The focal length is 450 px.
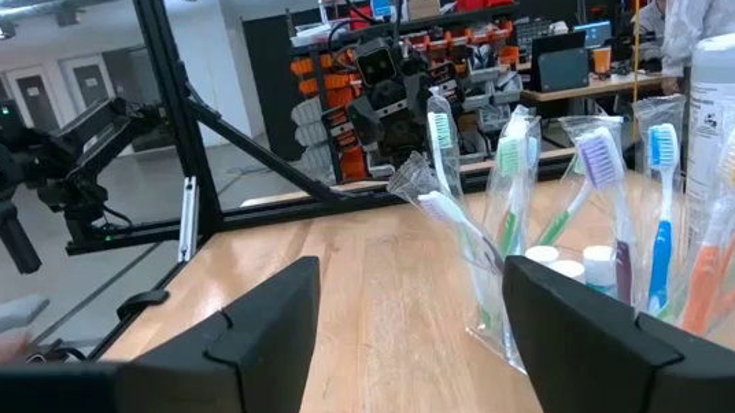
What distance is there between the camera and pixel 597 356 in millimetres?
70

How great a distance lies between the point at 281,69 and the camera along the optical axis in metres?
3.992

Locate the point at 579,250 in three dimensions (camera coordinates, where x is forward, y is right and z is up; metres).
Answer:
(0.496, 0.237, -0.049)

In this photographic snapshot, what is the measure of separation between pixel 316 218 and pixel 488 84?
1651 millimetres

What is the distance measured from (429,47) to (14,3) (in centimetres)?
439.5

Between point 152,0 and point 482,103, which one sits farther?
point 482,103

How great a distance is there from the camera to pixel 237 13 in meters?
4.431

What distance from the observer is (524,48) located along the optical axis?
85.81 inches

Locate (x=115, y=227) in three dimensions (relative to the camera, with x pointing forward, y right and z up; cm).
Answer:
(81.8, -46.4, -3.8)

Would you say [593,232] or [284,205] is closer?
[593,232]

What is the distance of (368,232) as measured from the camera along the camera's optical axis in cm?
65.1

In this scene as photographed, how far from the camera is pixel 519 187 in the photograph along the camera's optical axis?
31.9cm

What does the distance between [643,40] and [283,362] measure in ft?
9.115

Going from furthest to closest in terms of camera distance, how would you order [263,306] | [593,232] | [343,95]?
[343,95] → [593,232] → [263,306]

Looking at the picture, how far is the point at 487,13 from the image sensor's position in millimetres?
2001

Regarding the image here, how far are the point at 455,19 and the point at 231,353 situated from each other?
7.288 feet

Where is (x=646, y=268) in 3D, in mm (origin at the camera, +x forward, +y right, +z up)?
(269, 170, -37)

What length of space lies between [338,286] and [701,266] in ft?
1.167

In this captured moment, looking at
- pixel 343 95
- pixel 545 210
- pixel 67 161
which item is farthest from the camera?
pixel 343 95

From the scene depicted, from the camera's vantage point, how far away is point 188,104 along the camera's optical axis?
28.12 inches

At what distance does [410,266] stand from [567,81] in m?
1.921

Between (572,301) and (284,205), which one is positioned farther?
(284,205)

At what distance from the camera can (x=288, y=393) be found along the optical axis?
0.081m
